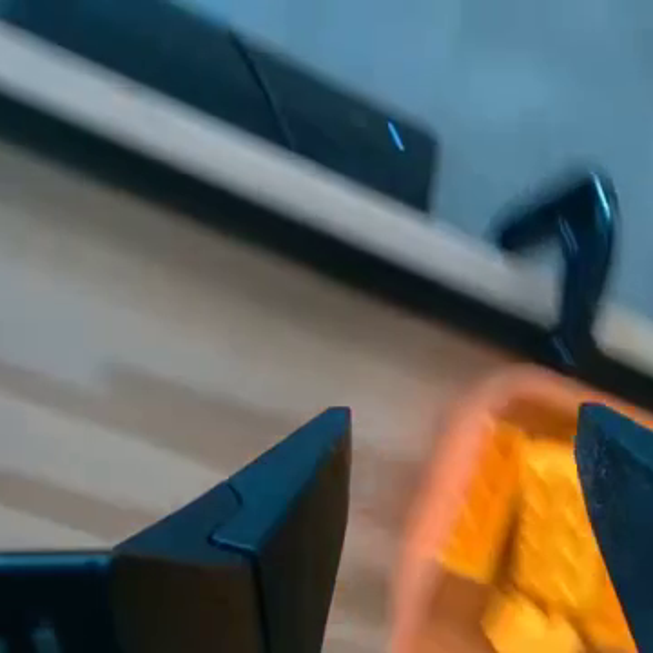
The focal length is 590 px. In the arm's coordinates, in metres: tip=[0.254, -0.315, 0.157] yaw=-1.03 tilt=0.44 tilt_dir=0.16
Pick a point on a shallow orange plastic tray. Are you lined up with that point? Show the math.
Shallow orange plastic tray: pixel (530, 399)
Where the gripper would land: (372, 383)
Offset right in the picture ≈ 0.073 m
Offset up in the picture ≈ -0.007 m
Picture right, in the arm's axes = (cos(yaw), sin(yaw)) = (cos(-1.03), sin(-1.03)) = (0.515, -0.857)
Picture up, in the arm's axes = (-sin(yaw), cos(yaw)) = (0.857, 0.515)
Move = offset right × picture right + offset up × picture up = 0.073 × (0.515, -0.857) + (-0.007) × (0.857, 0.515) = (0.032, -0.066) m
New position = tip + move = (0.254, -0.315) + (0.032, -0.066) = (0.286, -0.381) m
Distance to move = √(0.032² + (-0.066)²) = 0.073 m
Lined up (within 0.02 m)? 0.073 ≥ 0.02, so no
